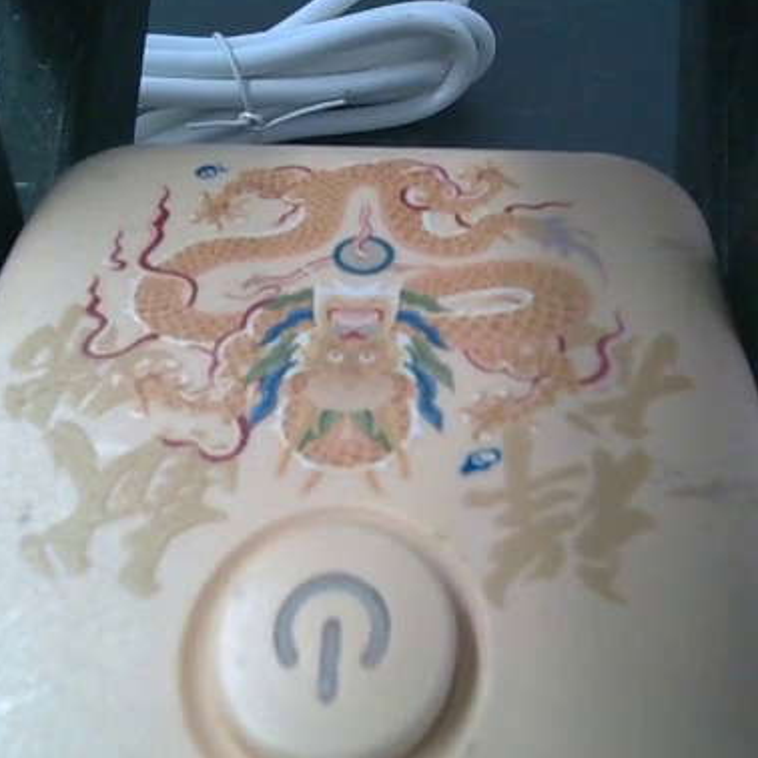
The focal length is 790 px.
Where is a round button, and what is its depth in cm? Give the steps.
Location: (333, 636)
Edge pixels: (215, 652), (456, 652)
Size in pixels = 456 - 215 = 241 px
Actual size ≈ 1.2 cm
Distance from the camera = focal length · actual size / size in pixels = 790 · 1.2 / 241 = 3.9 cm
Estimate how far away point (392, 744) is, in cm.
3.7
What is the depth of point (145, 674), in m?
0.039
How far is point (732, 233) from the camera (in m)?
0.068
